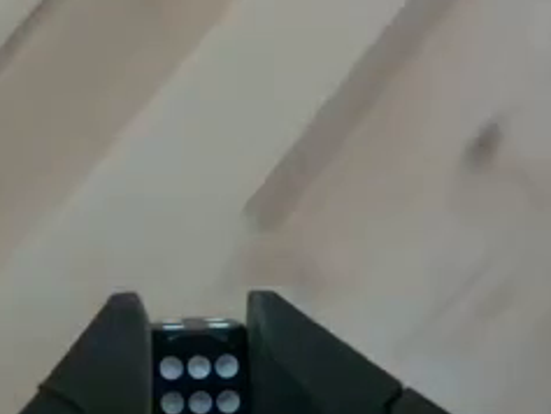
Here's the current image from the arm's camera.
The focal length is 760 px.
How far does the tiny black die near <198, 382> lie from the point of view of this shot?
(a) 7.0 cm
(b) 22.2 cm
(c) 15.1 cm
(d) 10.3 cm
d
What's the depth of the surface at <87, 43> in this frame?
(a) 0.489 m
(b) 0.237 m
b
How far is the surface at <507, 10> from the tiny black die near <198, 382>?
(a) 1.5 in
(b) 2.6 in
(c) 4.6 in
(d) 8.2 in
d
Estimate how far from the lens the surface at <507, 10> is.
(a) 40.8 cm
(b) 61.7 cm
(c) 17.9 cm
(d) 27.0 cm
d
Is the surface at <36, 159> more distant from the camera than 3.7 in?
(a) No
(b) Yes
b
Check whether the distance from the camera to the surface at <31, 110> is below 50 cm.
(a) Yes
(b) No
a
